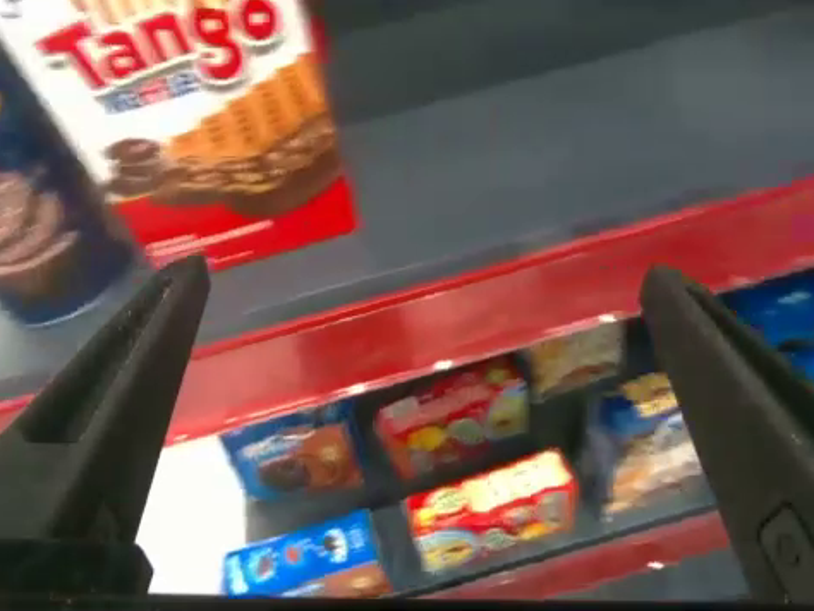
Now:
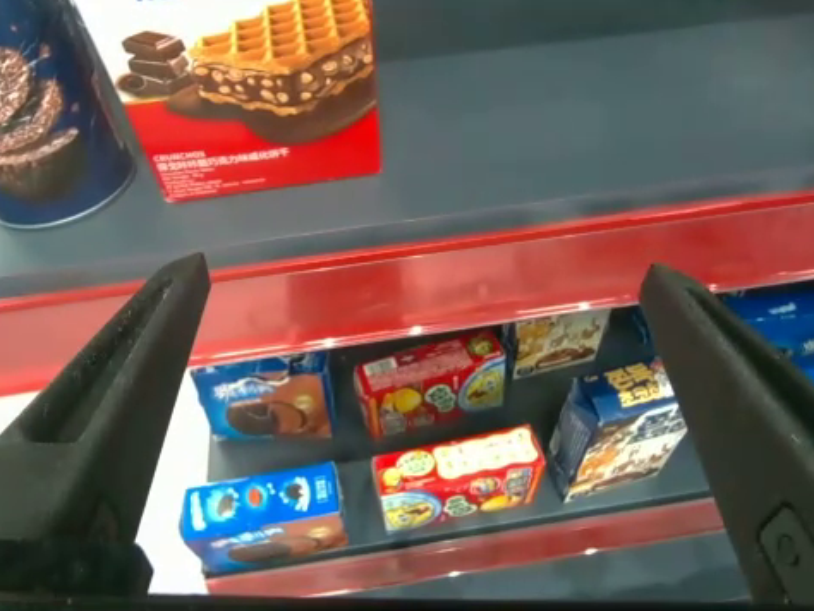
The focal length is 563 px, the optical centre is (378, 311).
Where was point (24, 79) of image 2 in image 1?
[26, 195]
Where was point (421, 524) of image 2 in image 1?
[463, 561]
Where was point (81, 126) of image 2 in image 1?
[79, 228]
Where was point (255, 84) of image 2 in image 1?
[228, 169]
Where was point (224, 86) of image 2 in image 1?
[200, 175]
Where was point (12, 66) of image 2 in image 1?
[14, 185]
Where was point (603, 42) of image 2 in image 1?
[559, 73]
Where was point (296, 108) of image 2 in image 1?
[269, 185]
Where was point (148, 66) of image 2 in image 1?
[132, 167]
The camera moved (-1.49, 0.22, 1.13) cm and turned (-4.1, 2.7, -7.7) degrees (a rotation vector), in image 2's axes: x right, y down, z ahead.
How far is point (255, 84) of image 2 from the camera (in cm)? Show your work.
Same point in image 1: (228, 169)
Lens distortion: small
Without the rotation = (228, 169) rotated by (4.1, -2.7, 7.7) degrees = (220, 102)
Disparity in x = 220 − 255 = -35 px
Pixels from centre = 220 − 378 = -158 px
Depth = (focal length × move right − pixels from centre × move ahead) ÷ disparity = (563 × (-1.49) − (-158) × 1.13) ÷ (-35) = (-838.87 − (-178.54)) ÷ (-35) = -660.33 ÷ (-35) = 18.9 cm
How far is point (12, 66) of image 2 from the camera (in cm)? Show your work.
Same point in image 1: (14, 185)
Lens distortion: small
Without the rotation = (14, 185) rotated by (4.1, -2.7, 7.7) degrees = (-9, 85)
Disparity in x = -9 − 12 = -21 px
Pixels from centre = -9 − 378 = -387 px
Depth = (focal length × move right − pixels from centre × move ahead) ÷ disparity = (563 × (-1.49) − (-387) × 1.13) ÷ (-21) = (-838.87 − (-437.31)) ÷ (-21) = -401.56 ÷ (-21) = 19.1 cm
